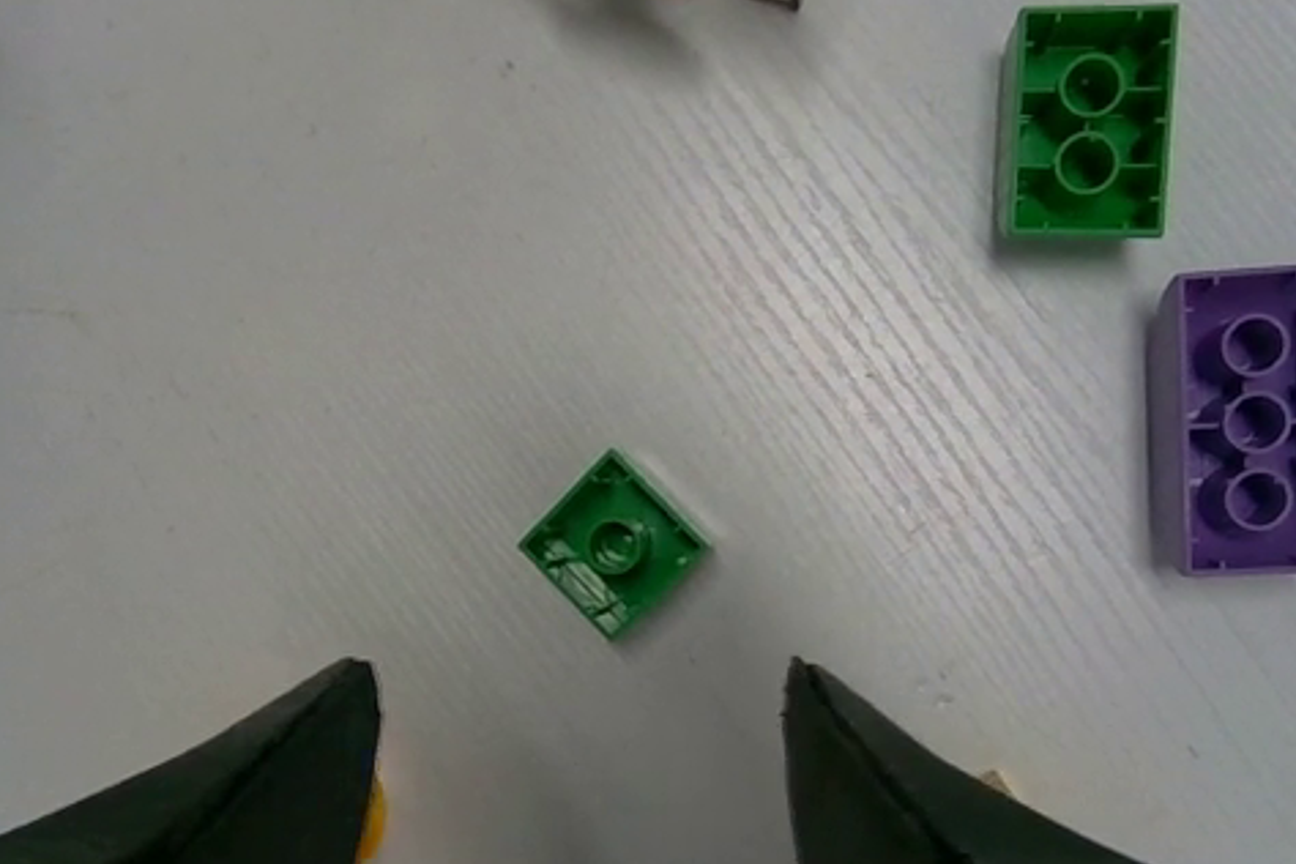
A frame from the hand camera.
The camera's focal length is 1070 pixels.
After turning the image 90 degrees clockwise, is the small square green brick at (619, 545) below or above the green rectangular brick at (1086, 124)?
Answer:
Above.
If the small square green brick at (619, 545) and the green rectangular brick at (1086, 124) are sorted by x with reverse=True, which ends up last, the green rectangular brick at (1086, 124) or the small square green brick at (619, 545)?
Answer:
The small square green brick.
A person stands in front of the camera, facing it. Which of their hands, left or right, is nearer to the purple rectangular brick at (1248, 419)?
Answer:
Left.
